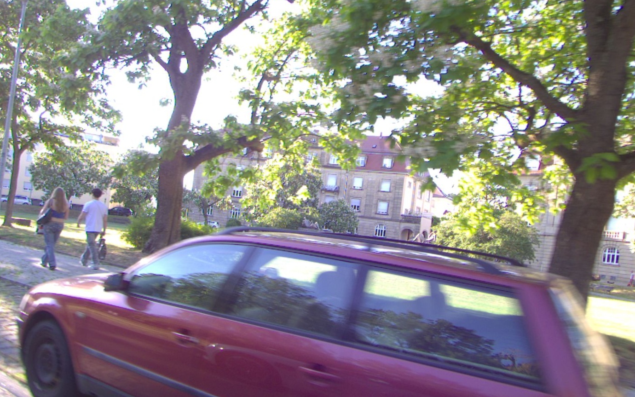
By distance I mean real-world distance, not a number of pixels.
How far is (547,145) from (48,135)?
60.6ft

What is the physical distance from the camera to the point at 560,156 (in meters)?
8.03

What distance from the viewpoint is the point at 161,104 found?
43.6 feet

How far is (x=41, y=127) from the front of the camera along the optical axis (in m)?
18.2

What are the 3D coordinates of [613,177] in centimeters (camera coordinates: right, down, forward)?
(375, -25, 570)

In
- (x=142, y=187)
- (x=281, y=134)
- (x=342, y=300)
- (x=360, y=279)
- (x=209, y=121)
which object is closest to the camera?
(x=360, y=279)

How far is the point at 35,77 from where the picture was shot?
1922 centimetres

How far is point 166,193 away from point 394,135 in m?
7.20

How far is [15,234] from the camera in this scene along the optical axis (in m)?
14.6

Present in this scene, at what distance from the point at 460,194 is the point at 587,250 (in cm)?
530

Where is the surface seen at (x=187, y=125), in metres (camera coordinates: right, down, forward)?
(-3.28, -1.75, 11.70)

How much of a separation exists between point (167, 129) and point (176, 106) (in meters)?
0.62

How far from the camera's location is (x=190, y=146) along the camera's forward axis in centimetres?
1153

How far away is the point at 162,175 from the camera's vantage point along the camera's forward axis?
11885mm

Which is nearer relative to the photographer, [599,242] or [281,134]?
[599,242]

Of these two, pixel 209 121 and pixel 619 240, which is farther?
pixel 619 240

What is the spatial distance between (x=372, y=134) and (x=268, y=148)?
732cm

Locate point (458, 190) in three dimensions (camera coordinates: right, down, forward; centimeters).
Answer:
(386, -21, 1241)

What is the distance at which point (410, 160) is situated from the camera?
6.44 m

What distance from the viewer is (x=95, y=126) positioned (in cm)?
1872

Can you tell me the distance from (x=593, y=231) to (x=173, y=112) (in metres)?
9.70

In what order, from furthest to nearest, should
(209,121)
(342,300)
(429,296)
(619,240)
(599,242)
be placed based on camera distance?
(619,240) > (209,121) > (599,242) > (342,300) > (429,296)

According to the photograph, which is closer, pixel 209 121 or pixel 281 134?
pixel 209 121
